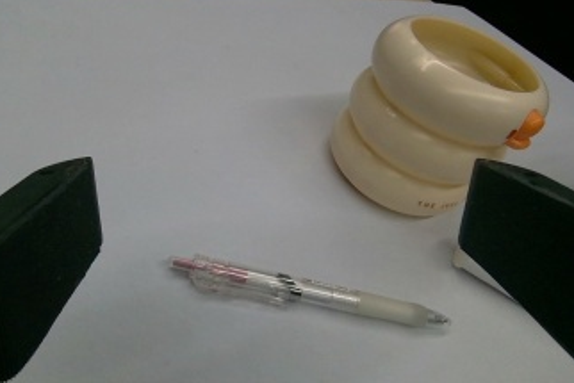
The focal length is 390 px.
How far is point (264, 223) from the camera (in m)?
0.225
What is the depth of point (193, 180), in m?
0.233
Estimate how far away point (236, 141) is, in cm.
26.7
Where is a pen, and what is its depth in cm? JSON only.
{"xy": [305, 287], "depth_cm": 19.3}
